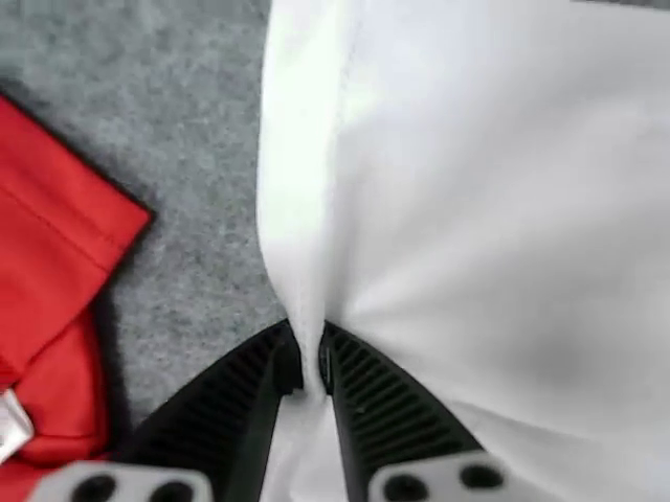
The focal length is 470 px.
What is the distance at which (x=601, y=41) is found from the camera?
10.2cm

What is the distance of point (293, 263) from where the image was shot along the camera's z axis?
4.68 inches

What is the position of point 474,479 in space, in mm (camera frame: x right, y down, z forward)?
(24, 37, 76)

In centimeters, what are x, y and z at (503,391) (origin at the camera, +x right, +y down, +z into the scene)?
(4.6, 3.7, 12.4)

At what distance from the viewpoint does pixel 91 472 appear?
0.07m

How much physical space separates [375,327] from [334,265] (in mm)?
20

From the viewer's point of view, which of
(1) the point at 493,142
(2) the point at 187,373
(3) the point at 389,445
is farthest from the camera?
(2) the point at 187,373

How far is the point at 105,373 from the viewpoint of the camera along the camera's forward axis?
139 millimetres

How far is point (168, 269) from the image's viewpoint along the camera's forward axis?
0.13 m

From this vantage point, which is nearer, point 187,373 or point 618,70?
point 618,70

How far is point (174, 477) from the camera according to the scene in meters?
0.07

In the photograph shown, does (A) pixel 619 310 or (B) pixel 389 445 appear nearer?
(B) pixel 389 445

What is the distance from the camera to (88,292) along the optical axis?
0.393ft

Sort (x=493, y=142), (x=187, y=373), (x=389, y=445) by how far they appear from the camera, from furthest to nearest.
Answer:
(x=187, y=373) → (x=493, y=142) → (x=389, y=445)

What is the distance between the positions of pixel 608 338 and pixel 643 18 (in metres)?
0.07

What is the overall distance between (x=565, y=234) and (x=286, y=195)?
6.7 centimetres

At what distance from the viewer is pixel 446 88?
107mm

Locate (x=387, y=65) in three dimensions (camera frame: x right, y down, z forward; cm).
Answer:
(1.4, -4.0, 10.6)

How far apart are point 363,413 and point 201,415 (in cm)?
3.1

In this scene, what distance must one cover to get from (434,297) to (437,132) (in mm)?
40

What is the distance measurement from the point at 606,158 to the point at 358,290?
6.4 cm

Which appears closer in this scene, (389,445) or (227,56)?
(389,445)

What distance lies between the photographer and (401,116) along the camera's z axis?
0.356 feet
